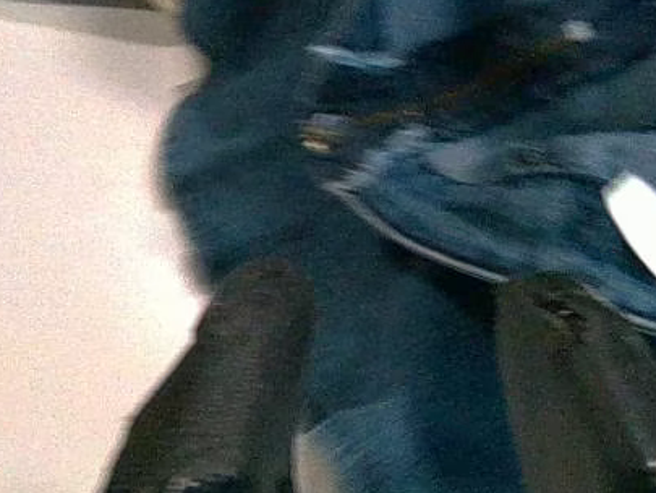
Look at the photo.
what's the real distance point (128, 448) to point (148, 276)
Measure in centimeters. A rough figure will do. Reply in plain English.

A string stretched from point (128, 448) to point (148, 276) would measure 20 centimeters.

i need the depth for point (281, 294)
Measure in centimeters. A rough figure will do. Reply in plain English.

From where the picture was taken, point (281, 294) is about 8 centimeters away.

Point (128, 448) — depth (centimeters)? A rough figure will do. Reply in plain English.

The distance from the camera to point (128, 448) is 6 centimeters.

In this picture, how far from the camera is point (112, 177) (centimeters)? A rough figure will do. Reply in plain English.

Along the camera's viewing axis, point (112, 177) is 29 centimeters out.

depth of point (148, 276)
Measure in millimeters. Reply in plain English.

Measured from the camera, point (148, 276) is 254 millimeters away.

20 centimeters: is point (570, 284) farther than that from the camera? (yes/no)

no

